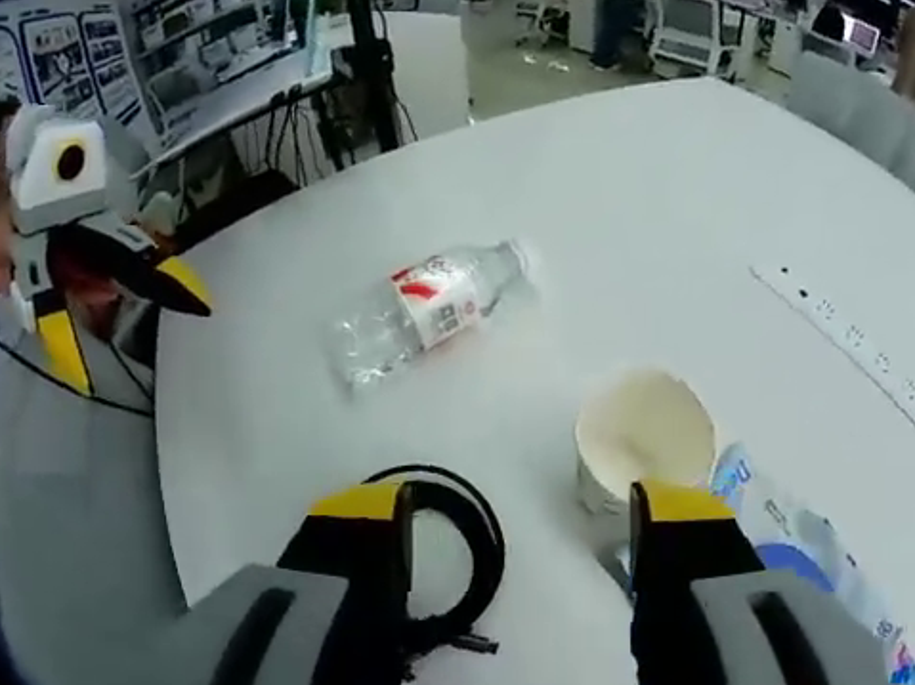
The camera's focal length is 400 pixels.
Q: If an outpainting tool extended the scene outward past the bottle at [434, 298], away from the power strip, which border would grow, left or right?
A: Left.
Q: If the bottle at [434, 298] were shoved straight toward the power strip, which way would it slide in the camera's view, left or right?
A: Right.
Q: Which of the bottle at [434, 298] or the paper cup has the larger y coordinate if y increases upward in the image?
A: The bottle.
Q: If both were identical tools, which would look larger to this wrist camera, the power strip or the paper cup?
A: The paper cup.
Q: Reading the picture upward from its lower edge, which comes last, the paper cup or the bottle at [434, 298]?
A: The bottle.
